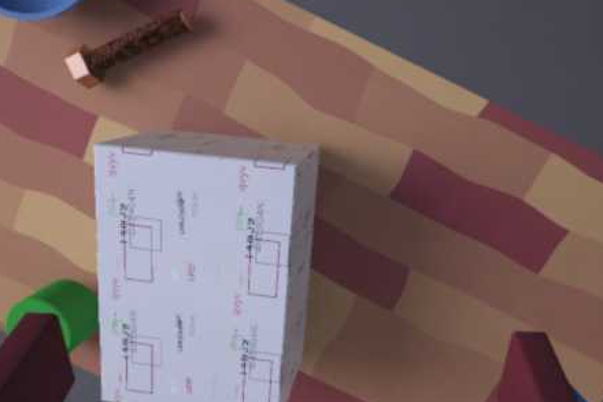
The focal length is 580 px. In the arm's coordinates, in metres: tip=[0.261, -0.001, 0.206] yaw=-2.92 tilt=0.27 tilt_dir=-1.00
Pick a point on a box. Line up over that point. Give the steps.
Box: at (203, 270)
Spot straight below the gripper: (350, 191)
Offset right in the image ≈ -0.059 m
Offset up in the image ≈ -0.025 m
Image right, in the arm's axes = (cos(yaw), sin(yaw)) = (cos(-2.92), sin(-2.92)) = (-0.976, -0.220)
Image up, in the arm's axes = (-sin(yaw), cos(yaw)) = (0.220, -0.976)
Move = offset right · image right + offset up · image up = -0.059 · (-0.976, -0.220) + (-0.025) · (0.220, -0.976) = (0.052, 0.037) m
New position = tip + move = (0.261, -0.001) + (0.052, 0.037) = (0.313, 0.036) m
Distance to move = √(0.052² + 0.037²) = 0.064 m
Lined up before moving (within 0.02 m)? 0.064 ≥ 0.02, so no
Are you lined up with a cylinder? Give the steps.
Cylinder: at (67, 305)
Spot straight below the gripper: (350, 191)
Offset right in the image ≈ -0.156 m
Offset up in the image ≈ -0.068 m
Image right, in the arm's axes = (cos(yaw), sin(yaw)) = (cos(-2.92), sin(-2.92)) = (-0.976, -0.220)
Image up, in the arm's axes = (-sin(yaw), cos(yaw)) = (0.220, -0.976)
Move = offset right · image right + offset up · image up = -0.156 · (-0.976, -0.220) + (-0.068) · (0.220, -0.976) = (0.137, 0.101) m
New position = tip + move = (0.261, -0.001) + (0.137, 0.101) = (0.398, 0.100) m
Distance to move = √(0.137² + 0.101²) = 0.170 m
Lined up (within 0.02 m)? 0.170 ≥ 0.02, so no
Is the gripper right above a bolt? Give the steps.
Bolt: at (125, 47)
Spot straight below the gripper: (350, 191)
Offset right in the image ≈ -0.117 m
Offset up in the image ≈ 0.071 m
Image right, in the arm's axes = (cos(yaw), sin(yaw)) = (cos(-2.92), sin(-2.92)) = (-0.976, -0.220)
Image up, in the arm's axes = (-sin(yaw), cos(yaw)) = (0.220, -0.976)
Move = offset right · image right + offset up · image up = -0.117 · (-0.976, -0.220) + 0.071 · (0.220, -0.976) = (0.130, -0.044) m
New position = tip + move = (0.261, -0.001) + (0.130, -0.044) = (0.391, -0.045) m
Distance to move = √(0.130² + (-0.044)²) = 0.137 m
Lined up (within 0.02 m)? 0.137 ≥ 0.02, so no
